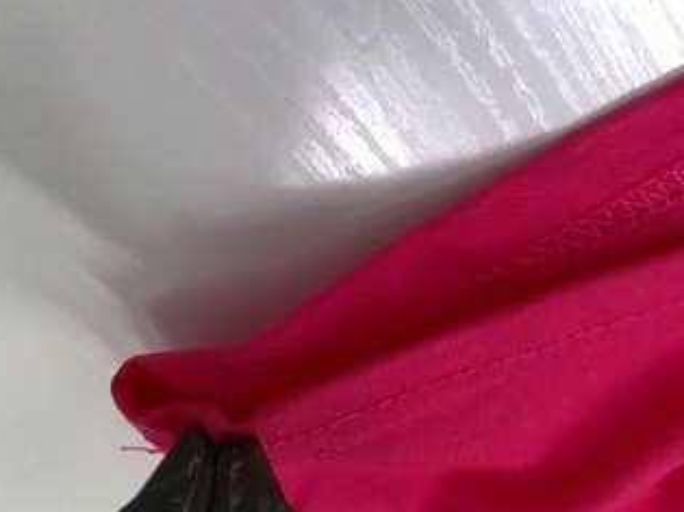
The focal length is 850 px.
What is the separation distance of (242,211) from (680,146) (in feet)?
0.228

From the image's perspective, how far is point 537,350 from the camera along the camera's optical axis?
0.512 ft

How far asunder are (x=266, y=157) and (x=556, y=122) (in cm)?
4.6

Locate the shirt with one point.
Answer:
(641, 320)

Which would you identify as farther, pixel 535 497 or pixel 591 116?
pixel 535 497

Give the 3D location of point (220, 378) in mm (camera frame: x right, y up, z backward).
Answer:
(-23, -23, -155)

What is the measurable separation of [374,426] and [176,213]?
0.184ft

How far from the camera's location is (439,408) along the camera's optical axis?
16.2 cm

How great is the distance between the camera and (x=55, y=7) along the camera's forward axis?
0.118 meters

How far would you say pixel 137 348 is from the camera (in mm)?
163

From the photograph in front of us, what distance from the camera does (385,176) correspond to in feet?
0.467

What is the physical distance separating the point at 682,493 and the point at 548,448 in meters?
0.035

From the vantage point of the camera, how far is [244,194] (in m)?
0.142

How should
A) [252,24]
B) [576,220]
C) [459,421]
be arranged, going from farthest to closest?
[459,421] → [576,220] → [252,24]

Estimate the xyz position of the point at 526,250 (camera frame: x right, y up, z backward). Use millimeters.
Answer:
(31, 1, -147)

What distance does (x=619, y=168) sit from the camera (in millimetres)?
141

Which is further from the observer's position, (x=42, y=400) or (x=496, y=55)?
(x=42, y=400)

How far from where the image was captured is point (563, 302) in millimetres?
150
